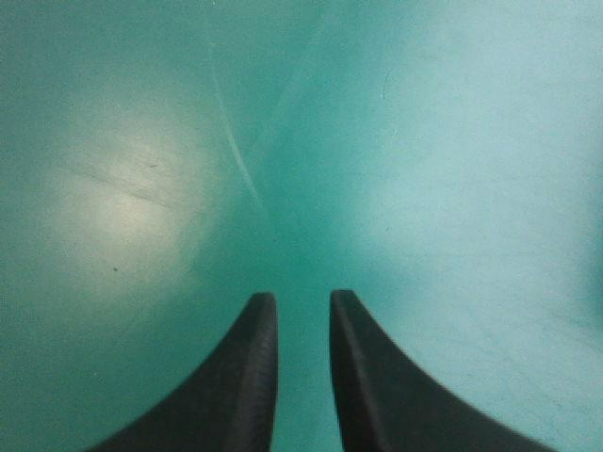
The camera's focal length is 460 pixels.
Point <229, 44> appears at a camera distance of nineteen centimetres.
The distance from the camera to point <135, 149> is twenty centimetres.
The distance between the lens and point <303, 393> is nineteen centimetres.
